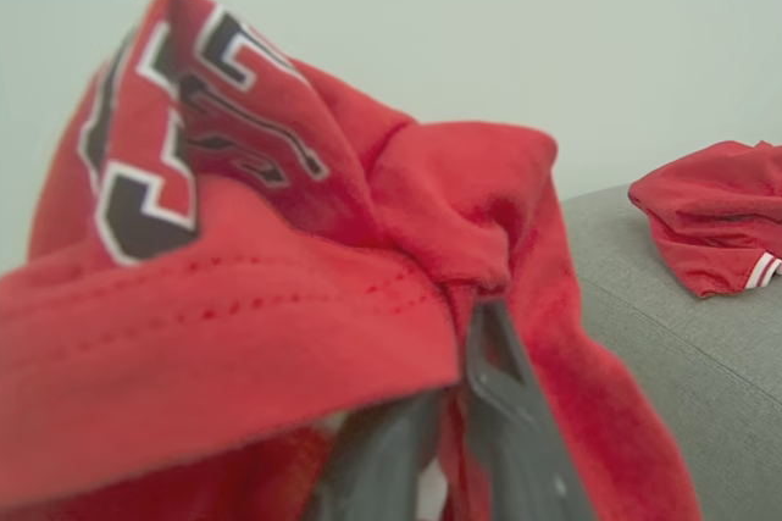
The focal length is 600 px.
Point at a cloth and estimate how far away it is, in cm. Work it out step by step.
Location: (759, 206)
Edge pixels: (750, 147), (773, 276)
Span in pixels = √((773 − 750)² + (276 − 147)²) = 131 px
Physical span ≈ 11.6 cm
Depth = focal length × physical span / span in pixels = 600 × 11.6 / 131 = 53.1 cm
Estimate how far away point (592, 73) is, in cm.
74.8
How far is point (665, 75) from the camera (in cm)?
81.3
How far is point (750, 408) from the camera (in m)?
0.444
